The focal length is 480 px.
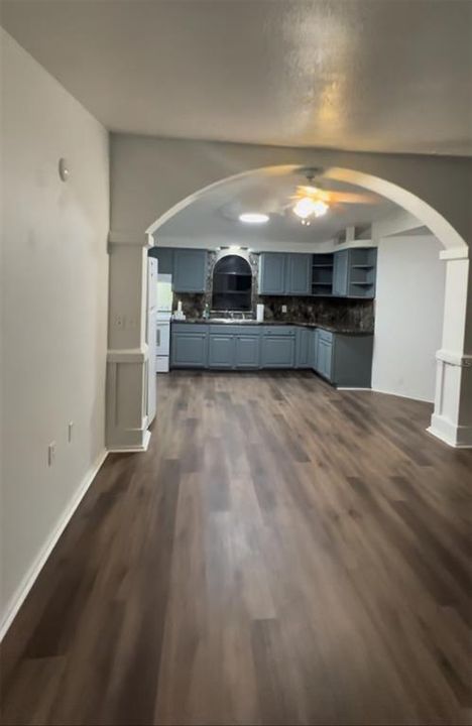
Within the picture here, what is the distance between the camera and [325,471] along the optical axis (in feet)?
12.1

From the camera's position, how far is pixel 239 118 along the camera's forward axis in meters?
3.13

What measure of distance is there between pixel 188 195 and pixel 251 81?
132 cm

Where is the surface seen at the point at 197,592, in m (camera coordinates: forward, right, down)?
(2.16, -0.17, 1.03)

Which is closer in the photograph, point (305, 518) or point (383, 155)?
point (305, 518)

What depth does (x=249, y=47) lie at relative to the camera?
221cm

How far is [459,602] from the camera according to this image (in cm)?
212

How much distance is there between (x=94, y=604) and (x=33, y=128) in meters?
2.11

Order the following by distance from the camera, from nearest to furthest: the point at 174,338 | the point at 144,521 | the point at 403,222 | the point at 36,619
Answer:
1. the point at 36,619
2. the point at 144,521
3. the point at 403,222
4. the point at 174,338

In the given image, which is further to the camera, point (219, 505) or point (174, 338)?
point (174, 338)

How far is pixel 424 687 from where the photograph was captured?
5.43 feet

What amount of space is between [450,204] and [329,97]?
6.11 ft

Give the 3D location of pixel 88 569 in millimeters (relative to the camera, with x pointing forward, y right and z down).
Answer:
(2307, -710, 991)

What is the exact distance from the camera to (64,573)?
2.27 meters

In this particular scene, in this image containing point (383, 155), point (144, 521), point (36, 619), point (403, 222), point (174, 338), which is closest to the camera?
point (36, 619)

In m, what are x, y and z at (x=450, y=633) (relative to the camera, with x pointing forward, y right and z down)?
(1.93, 0.86, 1.09)

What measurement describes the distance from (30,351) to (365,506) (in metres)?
2.21

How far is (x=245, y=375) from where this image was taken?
26.1ft

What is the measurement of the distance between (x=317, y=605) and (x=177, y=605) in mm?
605

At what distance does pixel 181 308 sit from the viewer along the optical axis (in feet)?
28.3

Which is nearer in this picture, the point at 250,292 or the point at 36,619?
the point at 36,619

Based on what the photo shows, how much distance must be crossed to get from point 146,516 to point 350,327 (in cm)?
602

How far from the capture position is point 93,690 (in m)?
1.60
